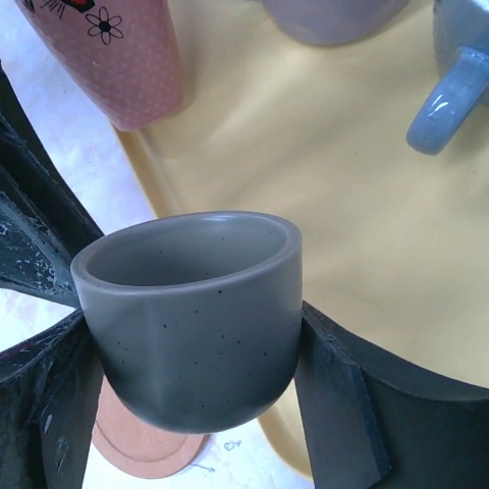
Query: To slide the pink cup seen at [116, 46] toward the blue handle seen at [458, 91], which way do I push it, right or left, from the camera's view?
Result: right
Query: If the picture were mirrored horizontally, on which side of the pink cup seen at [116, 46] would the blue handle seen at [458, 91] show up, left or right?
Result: left
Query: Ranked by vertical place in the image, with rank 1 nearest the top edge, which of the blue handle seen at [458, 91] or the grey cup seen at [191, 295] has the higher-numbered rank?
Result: the grey cup
